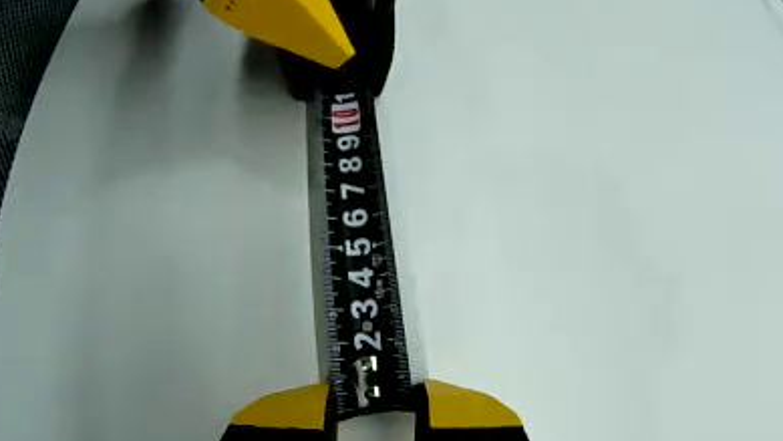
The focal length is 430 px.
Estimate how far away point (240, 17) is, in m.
0.123
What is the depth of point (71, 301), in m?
0.131
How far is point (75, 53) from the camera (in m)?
0.192
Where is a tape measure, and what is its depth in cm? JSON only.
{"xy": [369, 379], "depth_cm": 10.6}
